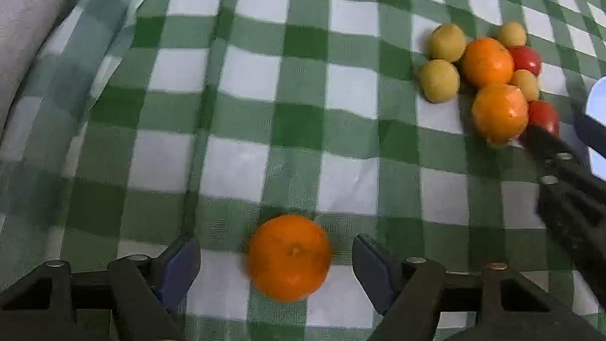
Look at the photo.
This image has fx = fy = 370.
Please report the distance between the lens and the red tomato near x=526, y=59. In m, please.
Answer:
0.224 metres
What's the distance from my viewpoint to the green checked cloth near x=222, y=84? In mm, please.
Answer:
203 millimetres
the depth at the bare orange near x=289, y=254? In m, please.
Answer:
0.149 metres
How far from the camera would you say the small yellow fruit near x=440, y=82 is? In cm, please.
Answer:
20.7 centimetres
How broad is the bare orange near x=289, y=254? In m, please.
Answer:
0.037 metres
